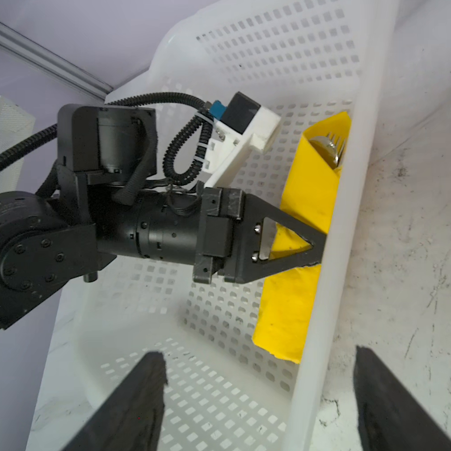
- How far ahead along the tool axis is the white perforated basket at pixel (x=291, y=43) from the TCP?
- 245 mm.
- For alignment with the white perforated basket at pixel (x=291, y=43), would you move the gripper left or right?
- Right.
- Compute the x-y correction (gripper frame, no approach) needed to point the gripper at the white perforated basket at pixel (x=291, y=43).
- 38 mm right, 78 mm up.
